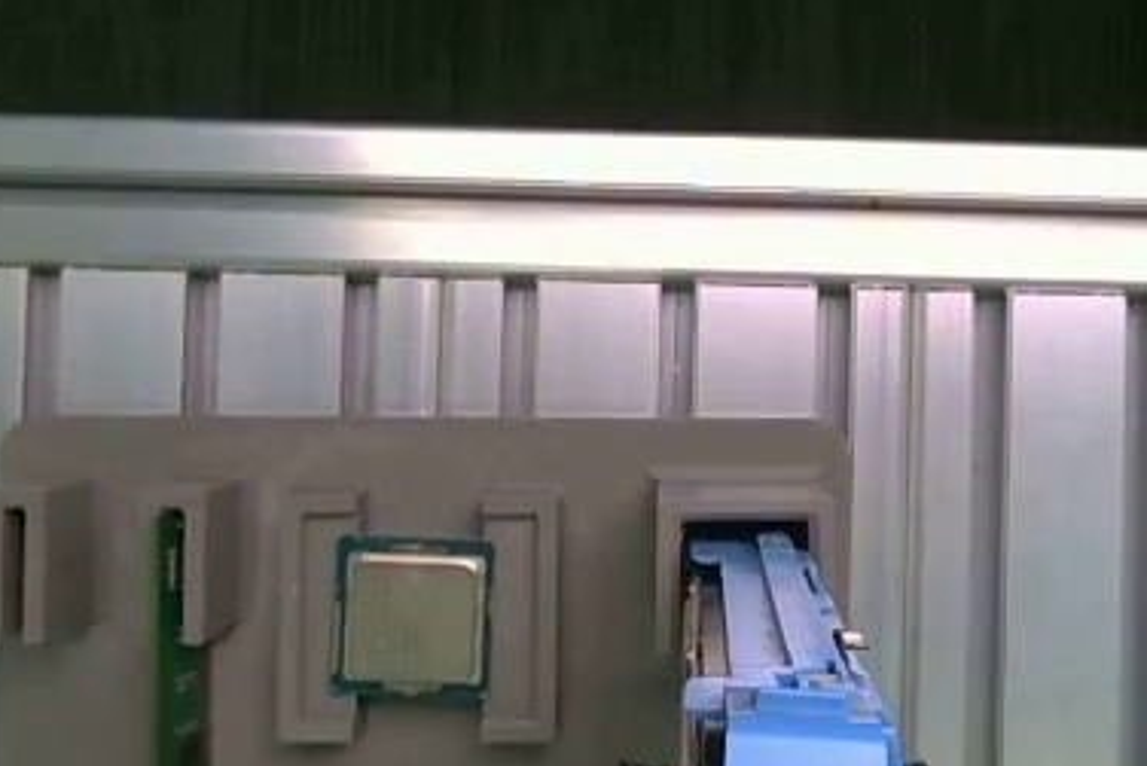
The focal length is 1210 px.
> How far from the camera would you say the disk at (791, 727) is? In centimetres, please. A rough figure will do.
about 13 cm
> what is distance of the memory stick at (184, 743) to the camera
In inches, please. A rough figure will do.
about 11 in
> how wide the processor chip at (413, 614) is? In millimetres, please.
about 35 mm
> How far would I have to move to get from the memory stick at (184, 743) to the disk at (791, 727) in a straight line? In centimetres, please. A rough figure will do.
about 20 cm
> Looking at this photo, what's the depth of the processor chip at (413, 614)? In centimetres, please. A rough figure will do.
about 28 cm
